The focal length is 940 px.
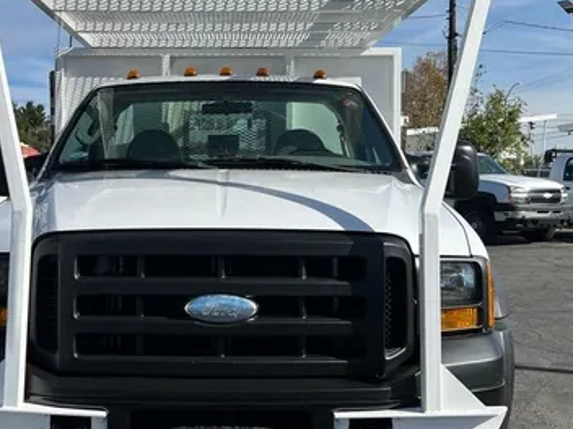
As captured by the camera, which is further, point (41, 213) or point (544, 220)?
point (544, 220)

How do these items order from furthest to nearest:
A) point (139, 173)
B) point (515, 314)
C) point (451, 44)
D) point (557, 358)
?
point (451, 44), point (515, 314), point (557, 358), point (139, 173)

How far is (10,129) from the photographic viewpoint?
3353 millimetres

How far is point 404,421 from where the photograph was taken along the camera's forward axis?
311cm

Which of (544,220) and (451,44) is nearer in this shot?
(544,220)

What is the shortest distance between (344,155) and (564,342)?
4301 millimetres

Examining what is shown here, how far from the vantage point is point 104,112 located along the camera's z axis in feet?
16.3

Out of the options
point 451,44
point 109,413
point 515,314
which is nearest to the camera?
point 109,413

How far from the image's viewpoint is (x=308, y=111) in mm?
4901

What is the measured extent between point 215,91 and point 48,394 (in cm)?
231

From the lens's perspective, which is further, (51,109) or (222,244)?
(51,109)

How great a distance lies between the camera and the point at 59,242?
316 cm

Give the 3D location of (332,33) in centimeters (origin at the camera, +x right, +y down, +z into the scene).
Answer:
(34, -133, 692)

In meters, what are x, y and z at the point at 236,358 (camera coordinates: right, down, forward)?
(-0.17, 0.48, 3.18)

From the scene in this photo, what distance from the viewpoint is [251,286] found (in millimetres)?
3159

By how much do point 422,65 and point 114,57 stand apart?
43618 millimetres

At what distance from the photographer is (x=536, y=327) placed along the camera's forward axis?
885cm

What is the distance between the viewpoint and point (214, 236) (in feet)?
10.4

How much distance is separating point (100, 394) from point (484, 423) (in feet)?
4.12

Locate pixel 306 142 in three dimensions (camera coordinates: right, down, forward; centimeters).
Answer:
(10, -36, 466)

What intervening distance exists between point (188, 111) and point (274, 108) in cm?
45

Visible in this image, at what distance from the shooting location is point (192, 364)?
10.3ft

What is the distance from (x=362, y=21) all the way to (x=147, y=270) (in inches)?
150
